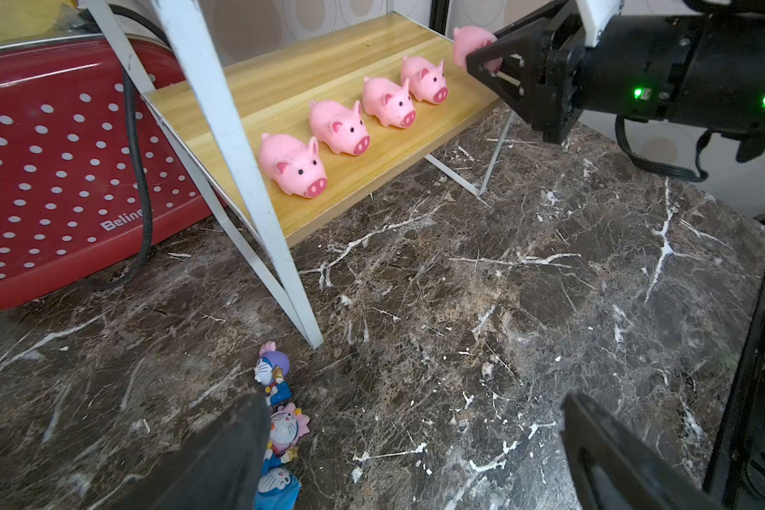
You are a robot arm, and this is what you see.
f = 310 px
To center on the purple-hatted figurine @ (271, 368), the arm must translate left.
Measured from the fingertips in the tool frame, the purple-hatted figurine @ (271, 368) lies 12.5 cm to the left, 13.4 cm down and 13.0 cm forward.
